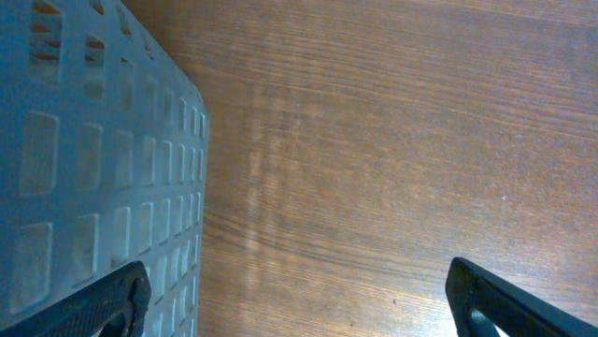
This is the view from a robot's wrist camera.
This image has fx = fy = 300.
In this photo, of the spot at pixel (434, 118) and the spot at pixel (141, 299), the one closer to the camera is the spot at pixel (141, 299).
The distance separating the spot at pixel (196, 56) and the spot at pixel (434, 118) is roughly 10 inches.
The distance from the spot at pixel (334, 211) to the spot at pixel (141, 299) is 9 inches.
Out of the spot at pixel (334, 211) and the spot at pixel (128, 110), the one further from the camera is the spot at pixel (334, 211).
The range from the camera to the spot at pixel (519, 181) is 11 inches.
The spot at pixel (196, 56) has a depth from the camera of 13 inches.
